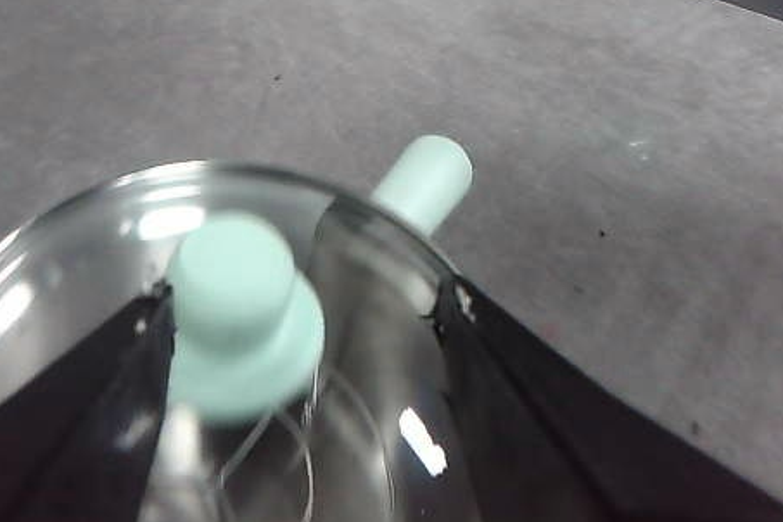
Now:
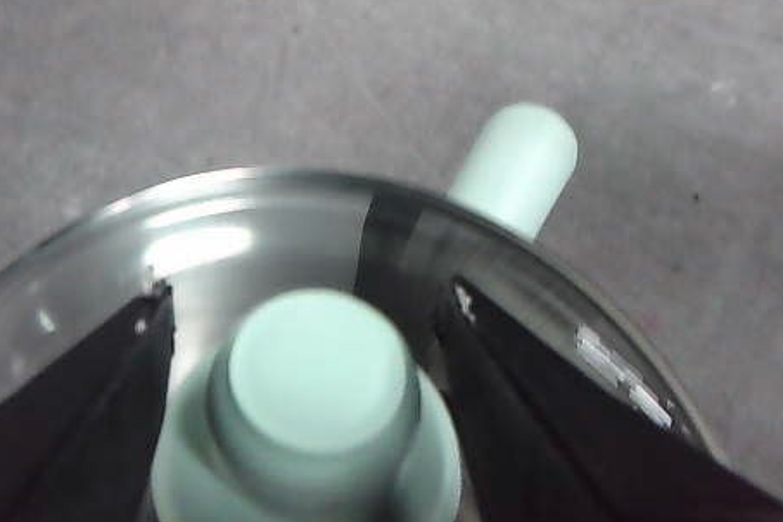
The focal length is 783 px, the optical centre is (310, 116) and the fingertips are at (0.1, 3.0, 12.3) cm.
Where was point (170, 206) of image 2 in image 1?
[157, 192]
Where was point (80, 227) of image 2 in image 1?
[84, 197]
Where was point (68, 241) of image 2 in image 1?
[73, 207]
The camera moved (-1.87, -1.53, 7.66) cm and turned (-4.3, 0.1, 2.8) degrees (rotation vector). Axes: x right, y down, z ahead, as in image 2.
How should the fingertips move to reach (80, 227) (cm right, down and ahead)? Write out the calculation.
Match in image 1: (84, 197)
Lens distortion: small
Corrected for the turn = (84, 197) rotated by (4.3, -0.1, -2.8) degrees = (87, 149)
Parallax in y = 149 - 227 = -78 px
Pixels from centre = 149 - 116 = 33 px
Depth = (focal length × move down - pixels from centre × move ahead) / parallax = (783 × (-1.53) - 33 × 7.66) / (-78) = (-1197.99 - 252.78) / (-78) = -1450.77 / (-78) = 18.6 cm
Right of the camera = (x - centre x) × depth / focal length = (80 - 310) × 18.6 / 783 = -5.5 cm
Down from the camera = (y - centre y) × depth / focal length = (227 - 116) × 18.6 / 783 = 2.6 cm
Offset = (right, down, depth) - fingertips = (-5.5, 2.6, 18.6) - (0.1, 3.0, 12.3) = (-5.6, -0.4, 6.3) cm
Is that point where the fingertips would close? no
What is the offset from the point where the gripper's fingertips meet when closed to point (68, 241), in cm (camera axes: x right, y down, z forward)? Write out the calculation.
Match in image 1: (73, 207)
Lens distortion: small
Corrected for the turn = (73, 207) rotated by (4.3, -0.1, -2.8) degrees = (76, 159)
Parallax in y = 159 - 241 = -82 px
Pixels from centre = 159 - 116 = 43 px
Depth = (focal length × move down - pixels from centre × move ahead) / parallax = (783 × (-1.53) - 43 × 7.66) / (-82) = (-1197.99 - 329.38) / (-82) = -1527.37 / (-82) = 18.6 cm
Right of the camera = (x - centre x) × depth / focal length = (68 - 310) × 18.6 / 783 = -5.7 cm
Down from the camera = (y - centre y) × depth / focal length = (241 - 116) × 18.6 / 783 = 3.0 cm
Offset = (right, down, depth) - fingertips = (-5.7, 3.0, 18.6) - (0.1, 3.0, 12.3) = (-5.8, 0.0, 6.3) cm
Is that point where the fingertips would close? no
